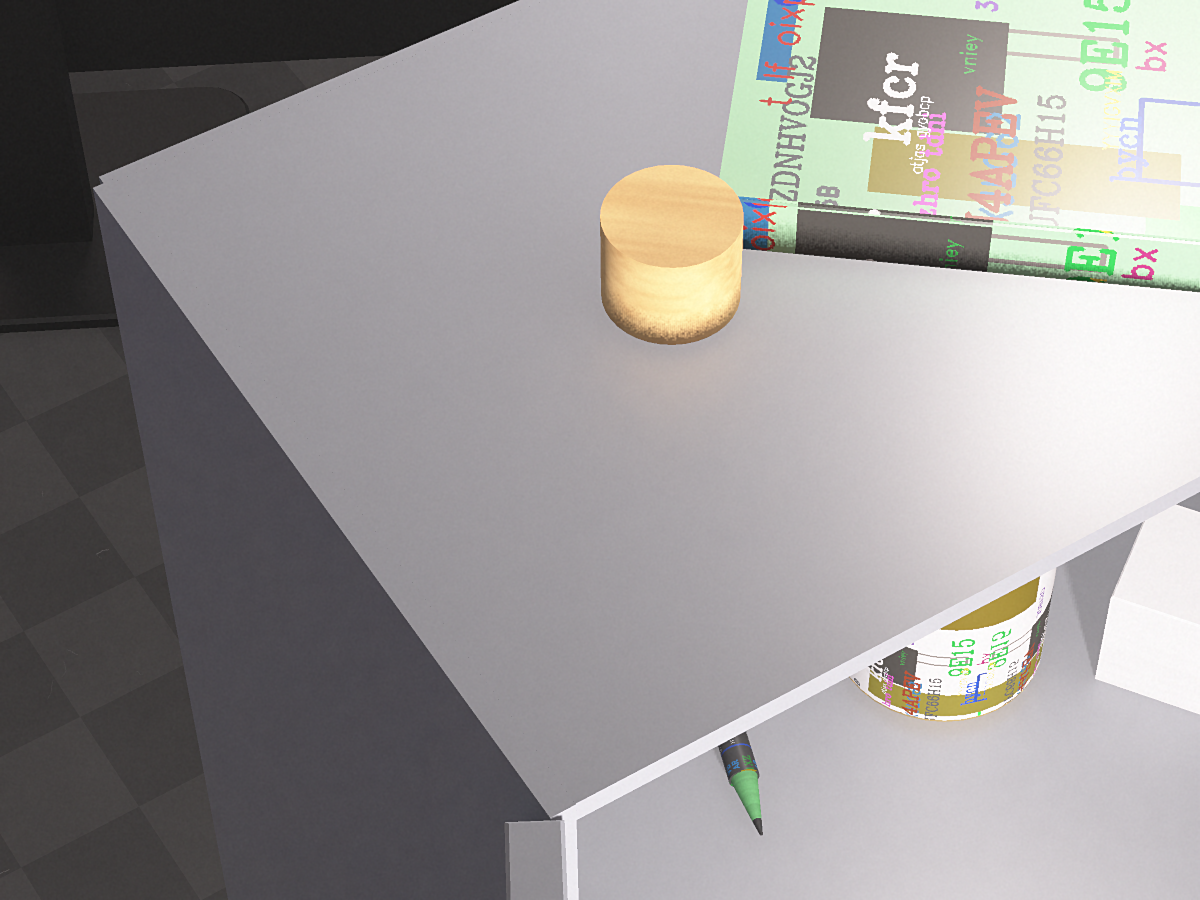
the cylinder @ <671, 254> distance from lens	0.792 m
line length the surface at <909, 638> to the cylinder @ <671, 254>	0.118 m
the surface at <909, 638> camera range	0.755 m
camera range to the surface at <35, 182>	1.587 m
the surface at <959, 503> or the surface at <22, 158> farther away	the surface at <22, 158>
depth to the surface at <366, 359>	0.809 m
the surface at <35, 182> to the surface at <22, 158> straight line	0.018 m
